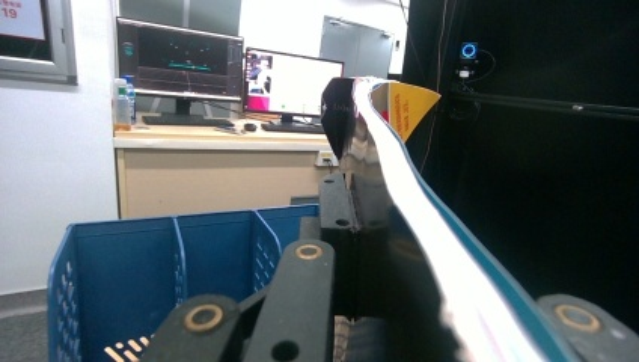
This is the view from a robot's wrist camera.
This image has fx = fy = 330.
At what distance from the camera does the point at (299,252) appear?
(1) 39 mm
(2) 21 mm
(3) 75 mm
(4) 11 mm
3
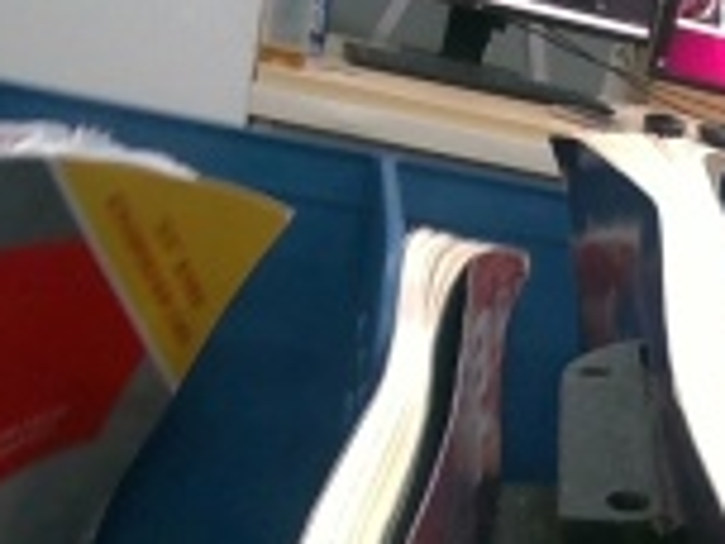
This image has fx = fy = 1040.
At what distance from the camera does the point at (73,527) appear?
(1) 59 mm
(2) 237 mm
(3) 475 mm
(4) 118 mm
2
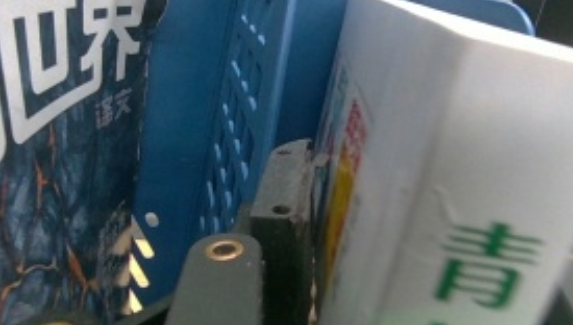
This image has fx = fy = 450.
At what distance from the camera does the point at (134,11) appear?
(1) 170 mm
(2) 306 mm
1
